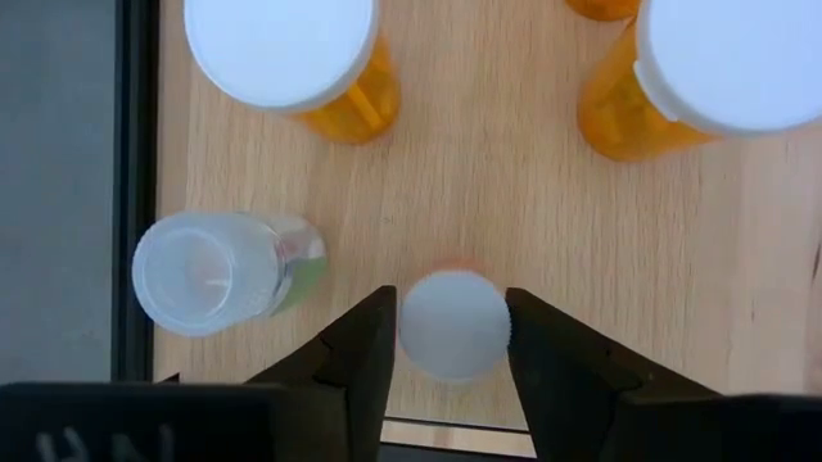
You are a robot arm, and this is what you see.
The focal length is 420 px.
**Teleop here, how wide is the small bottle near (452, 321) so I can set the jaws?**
about 2.5 centimetres

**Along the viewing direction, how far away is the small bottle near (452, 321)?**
about 9.1 centimetres

